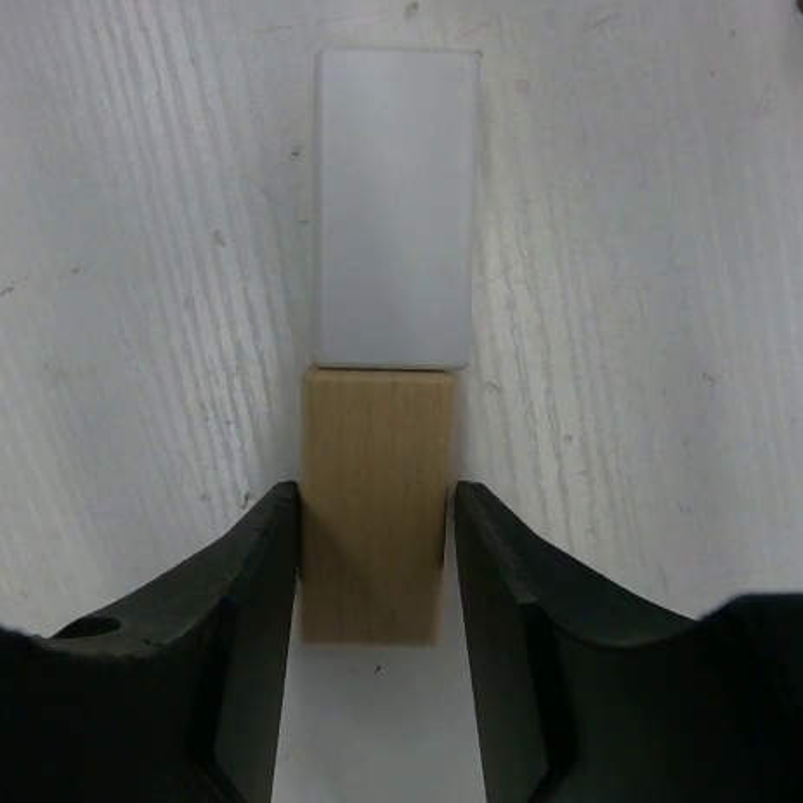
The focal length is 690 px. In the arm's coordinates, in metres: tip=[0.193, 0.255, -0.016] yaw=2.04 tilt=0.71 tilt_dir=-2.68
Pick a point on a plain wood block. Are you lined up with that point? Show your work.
Plain wood block: at (373, 493)
Spot straight below the gripper: (382, 479)
Error right in the image ≈ -0.002 m
Error up in the image ≈ 0.001 m
Image right, in the arm's axes = (cos(yaw), sin(yaw)) = (cos(2.04), sin(2.04)) = (-0.452, 0.892)
Image up, in the arm's axes = (-sin(yaw), cos(yaw)) = (-0.892, -0.452)
Move = error right × image right + error up × image up = -0.002 × (-0.452, 0.892) + 0.001 × (-0.892, -0.452) = (0.000, -0.002) m
Target = tip + move = (0.193, 0.255) + (0.000, -0.002) = (0.193, 0.253) m
Length of the move = √(0.000² + (-0.002)²) = 0.002 m
Lined up (within 0.02 m)? 0.002 < 0.02, so yes
